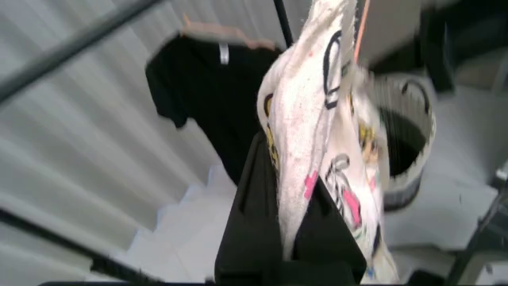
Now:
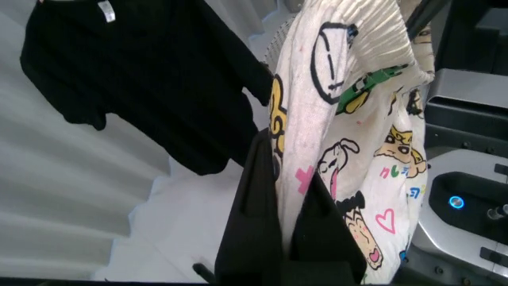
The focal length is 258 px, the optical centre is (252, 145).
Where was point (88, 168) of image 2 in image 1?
[141, 158]
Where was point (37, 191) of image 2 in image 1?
[95, 167]
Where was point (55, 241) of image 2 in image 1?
[94, 214]
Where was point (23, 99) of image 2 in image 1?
[113, 88]
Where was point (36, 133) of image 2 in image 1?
[112, 118]
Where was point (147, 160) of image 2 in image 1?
[191, 165]
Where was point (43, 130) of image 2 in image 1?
[118, 117]
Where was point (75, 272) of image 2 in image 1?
[98, 247]
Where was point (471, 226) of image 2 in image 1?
out of view
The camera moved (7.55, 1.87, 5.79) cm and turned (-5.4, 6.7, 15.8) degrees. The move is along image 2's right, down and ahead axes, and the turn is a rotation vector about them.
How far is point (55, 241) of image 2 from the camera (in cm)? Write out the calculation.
Same point in image 1: (94, 214)
Lens distortion: small
With the camera's turn undone = (94, 214) rotated by (5.4, -6.7, -15.8) degrees = (79, 239)
Disparity in x = 79 - 55 = 24 px
Pixels from centre = 79 - 252 = -173 px
Depth = (focal length · move right - pixels from centre · move ahead) / disparity = (258 · 7.55 - (-173) · 5.79) / 24 = (1947.9 - (-1001.67)) / 24 = 2949.57 / 24 = 122.9 cm
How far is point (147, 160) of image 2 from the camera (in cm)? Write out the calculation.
Same point in image 1: (191, 165)
Lens distortion: small
With the camera's turn undone = (191, 165) rotated by (5.4, -6.7, -15.8) degrees = (164, 162)
Disparity in x = 164 - 147 = 17 px
Pixels from centre = 164 - 252 = -88 px
Depth = (focal length · move right - pixels from centre · move ahead) / disparity = (258 · 7.55 - (-88) · 5.79) / 17 = (1947.9 - (-509.52)) / 17 = 2457.42 / 17 = 144.6 cm
